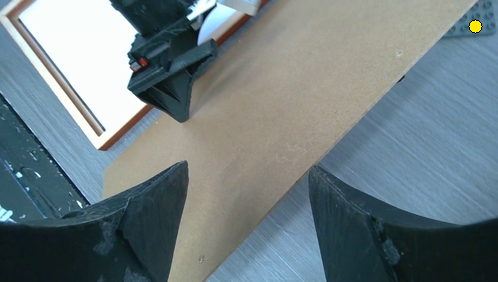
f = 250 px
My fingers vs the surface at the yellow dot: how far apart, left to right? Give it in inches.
right: 12.5
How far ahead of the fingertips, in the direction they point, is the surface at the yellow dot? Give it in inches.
10.5
